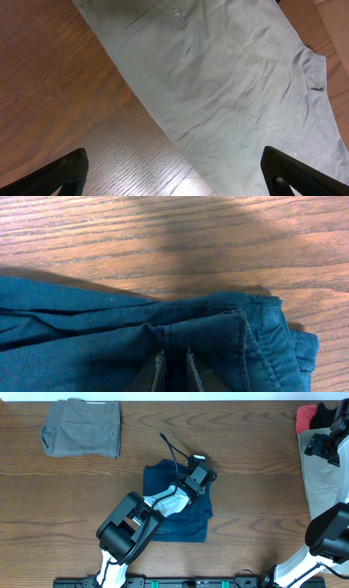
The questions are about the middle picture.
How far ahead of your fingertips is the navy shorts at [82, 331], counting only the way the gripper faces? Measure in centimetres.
1.8 centimeters
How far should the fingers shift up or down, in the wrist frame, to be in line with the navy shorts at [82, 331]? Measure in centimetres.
up: 0.2 centimeters
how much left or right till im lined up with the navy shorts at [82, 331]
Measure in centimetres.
left: 5.8 centimeters
